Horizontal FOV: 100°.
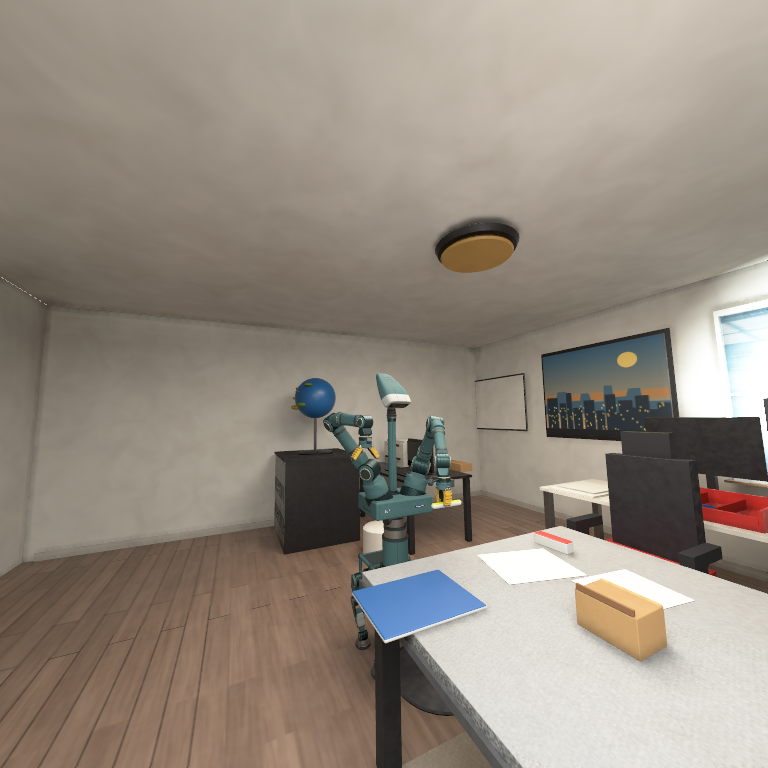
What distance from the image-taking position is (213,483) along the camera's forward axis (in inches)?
157.32

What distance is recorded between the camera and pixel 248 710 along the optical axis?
1.551 meters

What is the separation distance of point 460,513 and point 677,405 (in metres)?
2.876

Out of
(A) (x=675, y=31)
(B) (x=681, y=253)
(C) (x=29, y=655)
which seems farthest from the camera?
(B) (x=681, y=253)

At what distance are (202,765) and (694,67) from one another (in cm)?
335.4

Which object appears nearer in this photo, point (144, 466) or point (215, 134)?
point (215, 134)

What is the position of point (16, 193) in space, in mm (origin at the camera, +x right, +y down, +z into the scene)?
(-2070, -1073, 1786)

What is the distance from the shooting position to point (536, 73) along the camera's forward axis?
119.8cm

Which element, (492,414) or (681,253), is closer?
(681,253)

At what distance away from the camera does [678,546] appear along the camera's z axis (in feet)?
5.838

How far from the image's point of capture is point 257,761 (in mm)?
1320

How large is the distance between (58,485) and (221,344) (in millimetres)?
2237

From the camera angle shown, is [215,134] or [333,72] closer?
[333,72]

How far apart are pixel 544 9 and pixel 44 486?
17.165 ft

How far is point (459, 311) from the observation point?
391.4cm

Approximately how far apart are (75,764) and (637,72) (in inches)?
140.05

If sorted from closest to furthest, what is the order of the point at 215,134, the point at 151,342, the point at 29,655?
1. the point at 215,134
2. the point at 29,655
3. the point at 151,342

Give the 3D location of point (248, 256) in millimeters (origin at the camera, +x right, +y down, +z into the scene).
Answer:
(-1075, -1011, 2516)

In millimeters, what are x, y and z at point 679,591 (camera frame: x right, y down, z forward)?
(1127, 791, 1209)

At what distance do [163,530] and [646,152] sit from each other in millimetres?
5300

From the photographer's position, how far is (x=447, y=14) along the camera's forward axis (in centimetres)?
101.8

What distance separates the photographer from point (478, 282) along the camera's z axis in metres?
3.070

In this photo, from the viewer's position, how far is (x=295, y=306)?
3.656 metres
